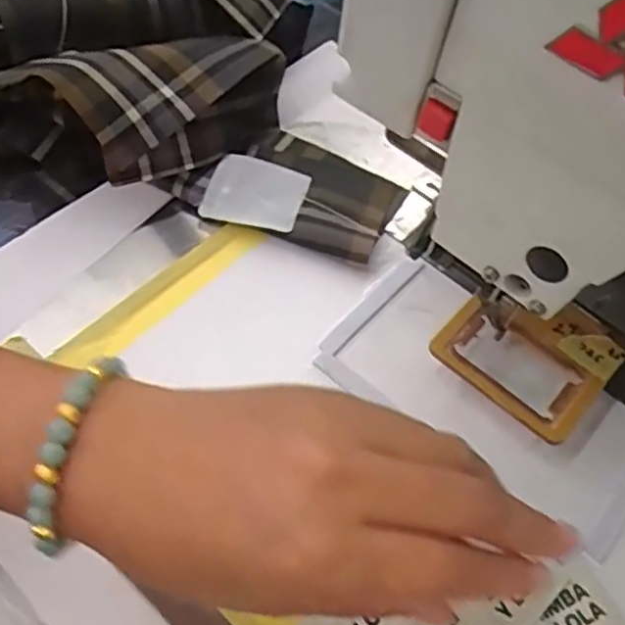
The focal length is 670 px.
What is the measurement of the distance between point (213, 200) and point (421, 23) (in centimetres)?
18.5

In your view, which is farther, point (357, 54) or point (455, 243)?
point (455, 243)

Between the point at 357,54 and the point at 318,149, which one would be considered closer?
the point at 357,54

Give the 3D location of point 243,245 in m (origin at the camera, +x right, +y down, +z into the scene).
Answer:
(-0.041, -0.039, 0.392)

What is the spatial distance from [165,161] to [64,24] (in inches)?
4.04

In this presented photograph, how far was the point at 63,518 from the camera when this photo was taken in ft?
0.65

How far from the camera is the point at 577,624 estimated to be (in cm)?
29.0

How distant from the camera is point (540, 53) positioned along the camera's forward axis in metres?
0.21

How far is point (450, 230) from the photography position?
299 mm

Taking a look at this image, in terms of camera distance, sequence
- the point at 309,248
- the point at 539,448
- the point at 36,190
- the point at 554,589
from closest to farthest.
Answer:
the point at 554,589, the point at 539,448, the point at 309,248, the point at 36,190

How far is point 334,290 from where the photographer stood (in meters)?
0.38

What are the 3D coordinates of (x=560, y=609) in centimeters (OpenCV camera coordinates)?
(10.9, 13.1, 29.2)

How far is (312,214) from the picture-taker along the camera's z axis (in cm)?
39.9

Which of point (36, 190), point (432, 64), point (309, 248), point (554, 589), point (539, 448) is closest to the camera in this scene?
point (432, 64)

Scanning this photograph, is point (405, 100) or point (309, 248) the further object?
point (309, 248)

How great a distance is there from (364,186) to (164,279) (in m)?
0.15

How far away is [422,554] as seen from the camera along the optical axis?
7.26 inches

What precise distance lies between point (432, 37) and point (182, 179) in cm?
19.5

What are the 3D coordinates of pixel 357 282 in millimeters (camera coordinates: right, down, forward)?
(26, -17, 389)

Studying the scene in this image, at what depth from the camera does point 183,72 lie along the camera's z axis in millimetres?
396

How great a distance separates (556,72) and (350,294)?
189mm

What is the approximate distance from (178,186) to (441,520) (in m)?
0.28

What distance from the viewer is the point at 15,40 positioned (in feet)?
1.31
